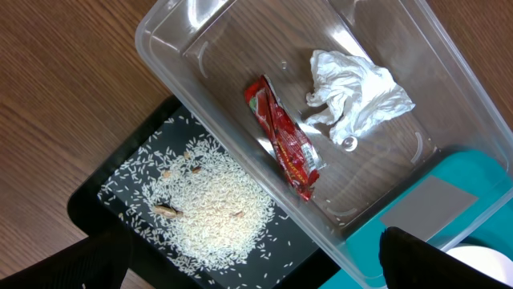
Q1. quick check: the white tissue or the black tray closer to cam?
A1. The white tissue.

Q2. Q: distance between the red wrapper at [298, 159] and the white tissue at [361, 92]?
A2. 9.5 centimeters.

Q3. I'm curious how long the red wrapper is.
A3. 13.2 centimeters.

